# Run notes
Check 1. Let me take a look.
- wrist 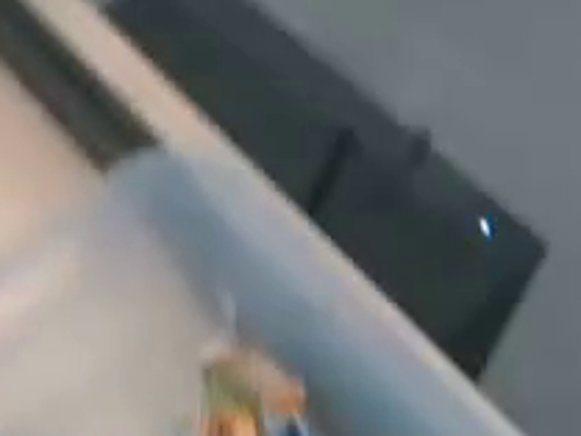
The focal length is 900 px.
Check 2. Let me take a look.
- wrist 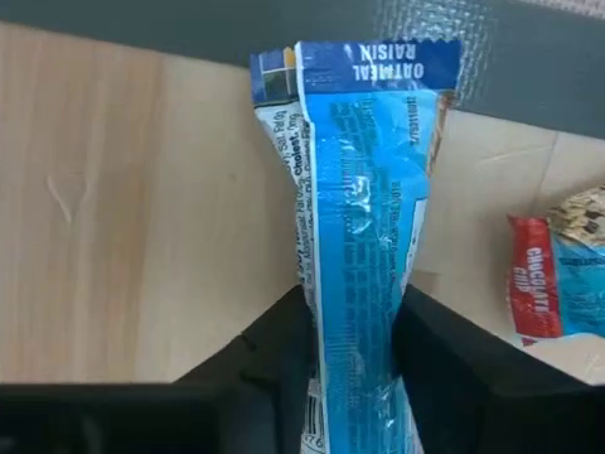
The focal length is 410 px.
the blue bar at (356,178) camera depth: 3in.
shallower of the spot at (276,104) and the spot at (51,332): The spot at (276,104).
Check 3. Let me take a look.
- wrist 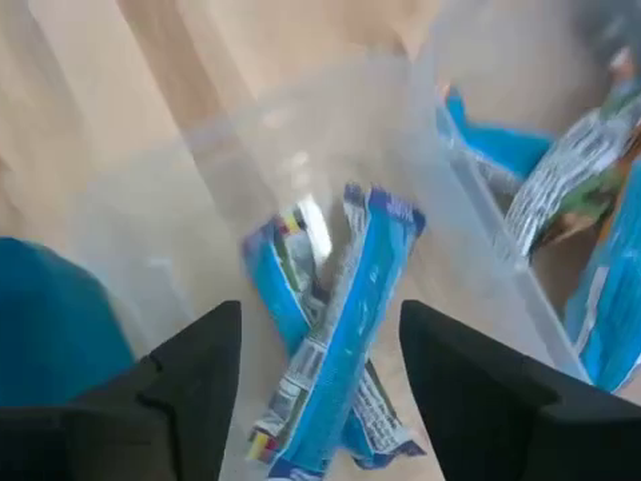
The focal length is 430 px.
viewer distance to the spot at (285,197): 9in.
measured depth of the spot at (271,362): 9in.
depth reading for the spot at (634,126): 8in.
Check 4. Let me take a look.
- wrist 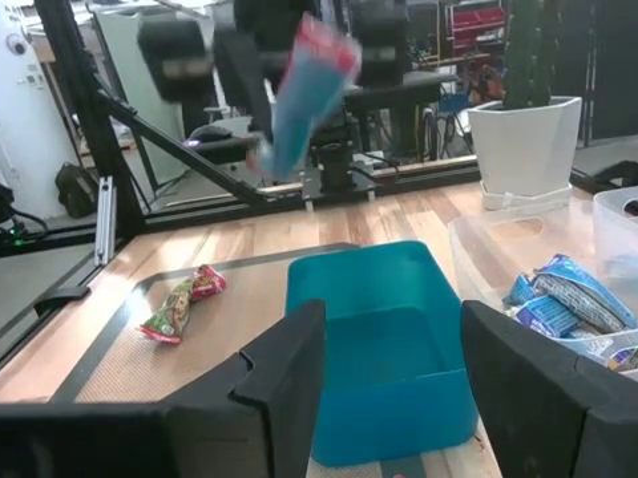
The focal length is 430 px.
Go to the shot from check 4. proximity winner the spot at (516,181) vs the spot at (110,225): The spot at (516,181).
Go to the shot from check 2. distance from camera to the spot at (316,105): 3in.
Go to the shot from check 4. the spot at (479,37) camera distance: 127in.
